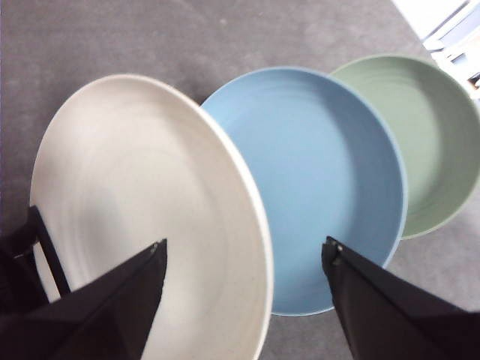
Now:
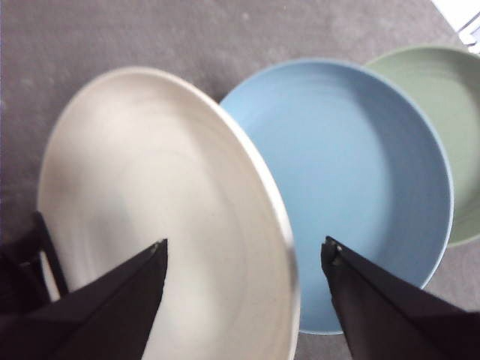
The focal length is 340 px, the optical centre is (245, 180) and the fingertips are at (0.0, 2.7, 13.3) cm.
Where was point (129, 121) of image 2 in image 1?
[120, 122]
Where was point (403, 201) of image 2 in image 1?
[364, 197]
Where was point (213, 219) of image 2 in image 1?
[197, 212]
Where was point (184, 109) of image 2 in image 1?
[170, 112]
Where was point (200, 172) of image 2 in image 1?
[185, 169]
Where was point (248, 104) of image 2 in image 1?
[228, 106]
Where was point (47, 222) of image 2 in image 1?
[41, 216]
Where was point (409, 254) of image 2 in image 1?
[370, 244]
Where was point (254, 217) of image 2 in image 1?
[235, 210]
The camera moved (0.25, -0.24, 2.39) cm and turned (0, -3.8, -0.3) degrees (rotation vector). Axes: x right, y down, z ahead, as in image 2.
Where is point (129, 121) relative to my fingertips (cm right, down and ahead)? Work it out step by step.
Same point in image 1: (120, 122)
Lens distortion: small
Corrected for the turn = (120, 122) rotated by (0, 3.8, 0.3) degrees = (145, 123)
Parallax in x = 145 − 129 = 16 px
Pixels from centre = 145 − 245 = -100 px
Depth = (focal length × move right − pixels from centre × move ahead) / parallax = (340 × 0.25 − (-100) × 2.39) / 16 = (85 − (-239)) / 16 = 324 / 16 = 20.2 cm
Right of the camera = (x − centre x) × depth / focal length = (129 − 245) × 20.2 / 340 = -6.9 cm
Down from the camera = (y − centre y) × depth / focal length = (121 − 180) × 20.2 / 340 = -3.5 cm
From the fingertips = (right, down, depth) − fingertips = (-6.9, -3.5, 20.2) − (0.0, 2.7, 13.3) = (-6.9, -6.2, 6.9) cm
Between the fingers? no
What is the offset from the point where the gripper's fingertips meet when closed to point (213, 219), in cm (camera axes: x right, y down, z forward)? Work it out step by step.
Same point in image 1: (197, 212)
Lens distortion: small
Corrected for the turn = (197, 212) rotated by (0, 3.8, 0.3) degrees = (220, 212)
Parallax in x = 220 − 213 = 7 px, too small to triangulate
Depth by eye ≈ 17.7 cm
Right of the camera = (x − centre x) × depth / focal length = (213 − 245) × 17.7 / 340 = -1.7 cm
Down from the camera = (y − centre y) × depth / focal length = (219 − 180) × 17.7 / 340 = 2.0 cm
From the fingertips = (right, down, depth) − fingertips = (-1.7, 2.0, 17.7) − (0.0, 2.7, 13.3) = (-1.7, -0.7, 4.4) cm
Between the fingers? no
